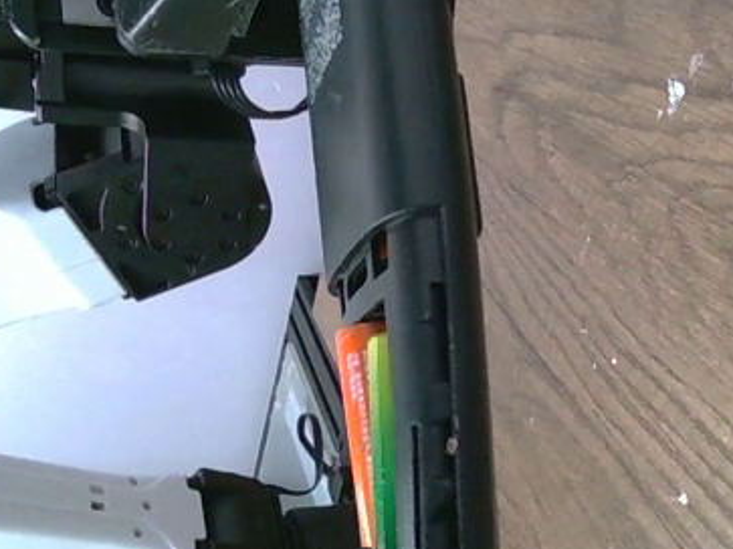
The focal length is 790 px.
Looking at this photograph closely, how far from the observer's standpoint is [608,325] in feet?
1.132

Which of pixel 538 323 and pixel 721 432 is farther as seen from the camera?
pixel 538 323

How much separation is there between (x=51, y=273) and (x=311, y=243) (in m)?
0.489

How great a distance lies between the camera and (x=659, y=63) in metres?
0.325

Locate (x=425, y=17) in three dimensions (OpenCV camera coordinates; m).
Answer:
(0.007, -0.030, 0.094)

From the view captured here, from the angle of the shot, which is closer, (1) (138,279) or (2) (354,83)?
(2) (354,83)

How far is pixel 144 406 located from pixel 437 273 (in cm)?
79.0

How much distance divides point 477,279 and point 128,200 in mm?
220

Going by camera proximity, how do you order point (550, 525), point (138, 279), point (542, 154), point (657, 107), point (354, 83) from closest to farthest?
point (354, 83), point (138, 279), point (657, 107), point (550, 525), point (542, 154)

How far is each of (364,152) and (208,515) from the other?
43.8 cm

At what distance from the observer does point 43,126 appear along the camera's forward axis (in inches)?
11.99

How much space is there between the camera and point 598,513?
13.49 inches

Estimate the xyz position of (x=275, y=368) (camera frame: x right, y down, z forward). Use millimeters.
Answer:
(-95, 101, 856)

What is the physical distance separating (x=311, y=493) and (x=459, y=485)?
2.160ft

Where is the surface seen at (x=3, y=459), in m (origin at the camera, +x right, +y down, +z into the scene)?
(-0.191, 0.098, 0.433)

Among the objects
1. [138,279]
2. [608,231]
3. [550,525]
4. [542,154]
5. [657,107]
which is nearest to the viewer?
[138,279]

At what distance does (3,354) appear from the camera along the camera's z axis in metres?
0.749

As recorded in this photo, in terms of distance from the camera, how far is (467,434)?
81 millimetres

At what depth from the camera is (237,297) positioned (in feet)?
2.602

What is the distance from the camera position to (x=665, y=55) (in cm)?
32.1

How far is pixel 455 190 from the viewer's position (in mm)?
89

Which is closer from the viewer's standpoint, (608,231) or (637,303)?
(637,303)

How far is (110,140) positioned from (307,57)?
0.190m
